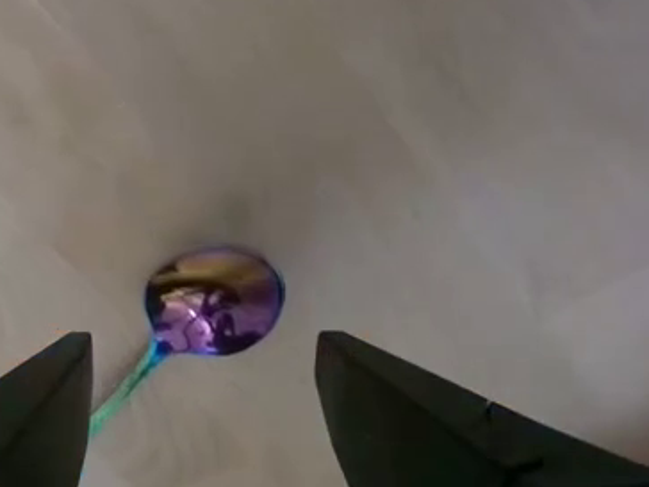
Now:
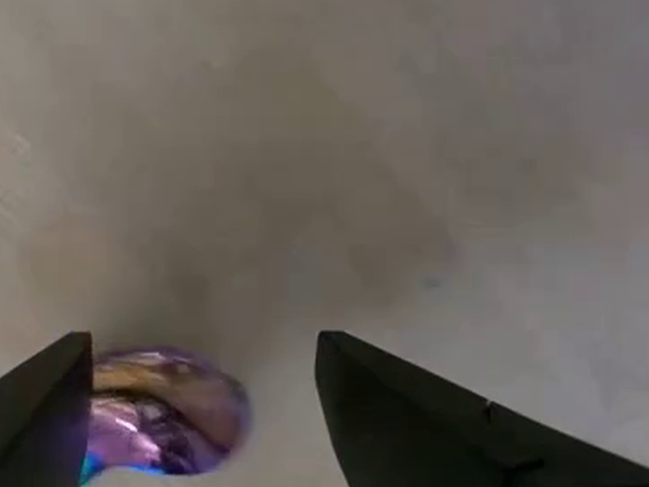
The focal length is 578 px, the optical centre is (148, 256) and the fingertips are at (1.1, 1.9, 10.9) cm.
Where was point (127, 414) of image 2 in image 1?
[193, 304]
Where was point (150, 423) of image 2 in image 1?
[210, 307]
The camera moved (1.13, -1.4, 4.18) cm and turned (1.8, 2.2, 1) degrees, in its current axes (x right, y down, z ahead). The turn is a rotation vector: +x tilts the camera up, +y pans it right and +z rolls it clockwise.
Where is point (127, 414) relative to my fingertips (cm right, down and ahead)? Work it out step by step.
Match in image 1: (193, 304)
Lens distortion: small
With the camera's turn undone = (193, 304) rotated by (-1.8, -2.2, -1) degrees = (172, 322)
Disparity in y = 322 - 414 = -92 px
Pixels from centre = 322 - 256 = 66 px
Depth = (focal length * move down - pixels from centre * move ahead) / disparity = (578 * (-1.4) - 66 * 4.18) / (-92) = (-809.2 - 275.88) / (-92) = -1085.08 / (-92) = 11.8 cm
Right of the camera = (x - centre x) * depth / focal length = (127 - 148) * 11.8 / 578 = -0.4 cm
Down from the camera = (y - centre y) * depth / focal length = (414 - 256) * 11.8 / 578 = 3.2 cm
From the fingertips = (right, down, depth) - fingertips = (-0.4, 3.2, 11.8) - (1.1, 1.9, 10.9) = (-1.5, 1.3, 0.9) cm
If I closed now, would that point be between the fingertips? maybe
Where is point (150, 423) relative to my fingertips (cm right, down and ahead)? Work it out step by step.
Match in image 1: (210, 307)
Lens distortion: small
With the camera's turn undone = (210, 307) rotated by (-1.8, -2.2, -1) degrees = (189, 324)
Disparity in y = 324 - 423 = -99 px
Pixels from centre = 324 - 256 = 68 px
Depth = (focal length * move down - pixels from centre * move ahead) / disparity = (578 * (-1.4) - 68 * 4.18) / (-99) = (-809.2 - 284.24) / (-99) = -1093.44 / (-99) = 11.0 cm
Right of the camera = (x - centre x) * depth / focal length = (150 - 148) * 11.0 / 578 = 0.0 cm
Down from the camera = (y - centre y) * depth / focal length = (423 - 256) * 11.0 / 578 = 3.2 cm
From the fingertips = (right, down, depth) - fingertips = (0.0, 3.2, 11.0) - (1.1, 1.9, 10.9) = (-1.1, 1.3, 0.1) cm
If I closed now, would that point be between the fingertips? maybe
